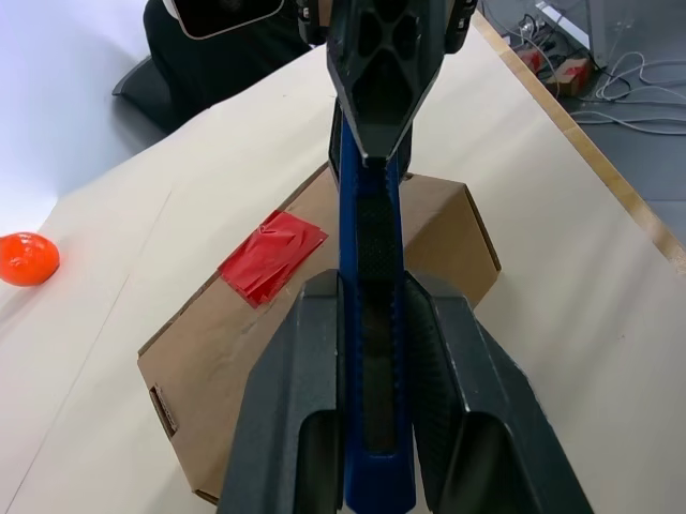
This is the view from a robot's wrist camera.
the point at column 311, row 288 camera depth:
84 mm
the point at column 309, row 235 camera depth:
191 mm
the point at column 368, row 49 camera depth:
95 mm
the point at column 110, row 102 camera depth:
922 mm
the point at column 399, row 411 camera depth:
78 mm
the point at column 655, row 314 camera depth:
186 mm
